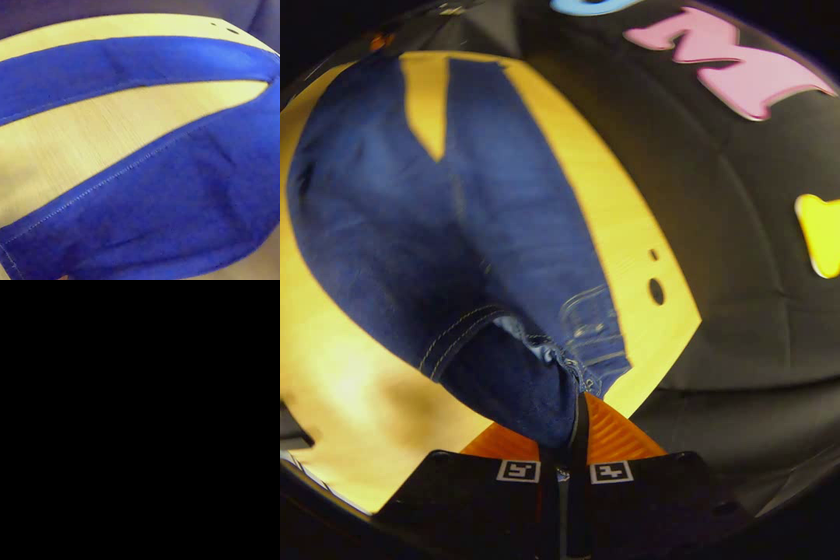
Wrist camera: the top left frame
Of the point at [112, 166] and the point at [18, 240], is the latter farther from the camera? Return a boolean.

False

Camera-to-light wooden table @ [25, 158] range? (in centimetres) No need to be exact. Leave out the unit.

22

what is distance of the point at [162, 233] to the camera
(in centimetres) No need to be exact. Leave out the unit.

20

